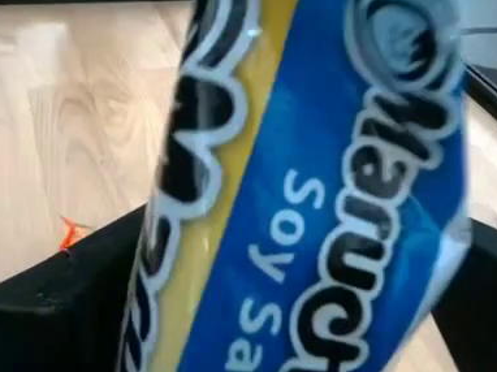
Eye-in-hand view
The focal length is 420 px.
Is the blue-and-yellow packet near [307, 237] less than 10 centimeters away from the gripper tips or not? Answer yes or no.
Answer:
Yes.
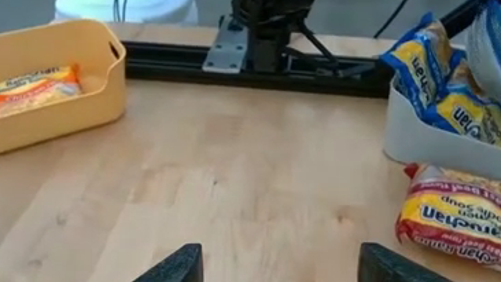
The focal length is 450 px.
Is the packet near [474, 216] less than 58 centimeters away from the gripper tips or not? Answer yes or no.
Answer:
Yes.
